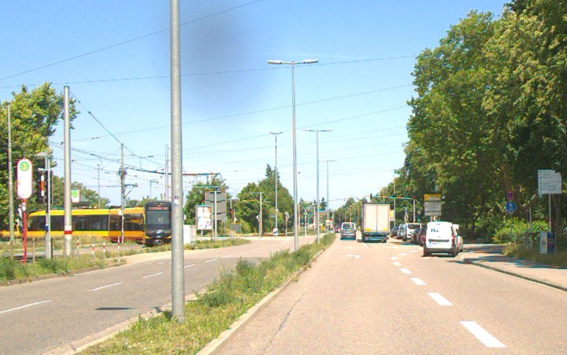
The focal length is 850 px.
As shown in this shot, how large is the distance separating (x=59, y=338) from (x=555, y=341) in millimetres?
7145

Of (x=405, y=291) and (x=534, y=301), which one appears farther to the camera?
(x=405, y=291)

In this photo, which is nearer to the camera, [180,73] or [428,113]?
[180,73]

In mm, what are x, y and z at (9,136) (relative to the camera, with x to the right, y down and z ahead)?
(-21238, -2944, 68998)

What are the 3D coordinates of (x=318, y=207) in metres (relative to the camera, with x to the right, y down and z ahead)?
(2.76, 2.22, 67.46)

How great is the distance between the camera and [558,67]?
39.0 metres

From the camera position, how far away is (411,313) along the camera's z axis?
1510 cm

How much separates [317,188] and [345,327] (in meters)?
54.4

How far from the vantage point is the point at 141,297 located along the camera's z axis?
20.1 meters

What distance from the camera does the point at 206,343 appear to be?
10.5 meters

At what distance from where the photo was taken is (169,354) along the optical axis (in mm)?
9662

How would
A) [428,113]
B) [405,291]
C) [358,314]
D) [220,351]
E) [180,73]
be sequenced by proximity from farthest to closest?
[428,113], [405,291], [358,314], [180,73], [220,351]

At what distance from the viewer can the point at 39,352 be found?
11189 mm

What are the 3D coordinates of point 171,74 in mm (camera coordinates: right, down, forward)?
(-1543, -1366, 12168)

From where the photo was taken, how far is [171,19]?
12254 mm

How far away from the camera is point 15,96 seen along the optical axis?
72.3 metres

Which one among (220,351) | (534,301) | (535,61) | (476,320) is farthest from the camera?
(535,61)

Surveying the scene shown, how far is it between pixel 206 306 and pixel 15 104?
201 ft

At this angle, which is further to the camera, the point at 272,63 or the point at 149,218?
the point at 149,218

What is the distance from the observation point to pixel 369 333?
12303mm

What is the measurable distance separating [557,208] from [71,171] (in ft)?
106

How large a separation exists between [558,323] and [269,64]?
27.4m

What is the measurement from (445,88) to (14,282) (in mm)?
53224
